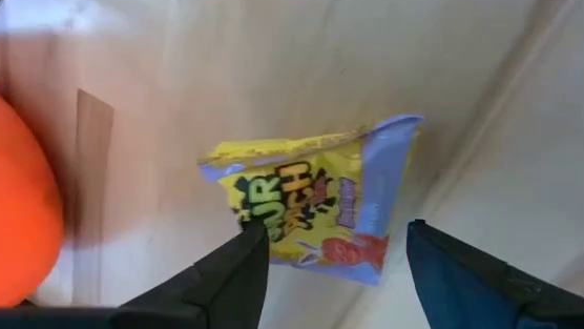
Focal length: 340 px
What's the camera depth reading for the spot at pixel (351, 322) in metres?
0.160 meters
Estimate depth: the spot at pixel (23, 245). (Unit: metres)
0.169 meters
Checking: how far is the spot at pixel (216, 21) from my camera right now in metres?
0.132 meters
How far is the spot at pixel (166, 101) from me, looking through this camera in metres?
0.154 meters
